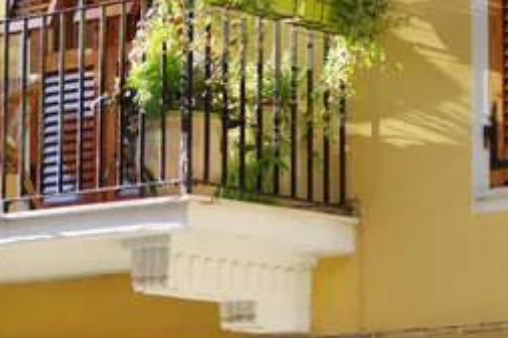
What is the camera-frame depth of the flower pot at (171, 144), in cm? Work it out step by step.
Edges: (144, 146), (222, 146)
True size across the view ≈ 31.0 cm
Apparent size = 222 - 144 = 78 px
Focal length ≈ 2410 px
Distance = focal length × true size / apparent size = 2410 × 31.0 / 78 = 957.8 cm
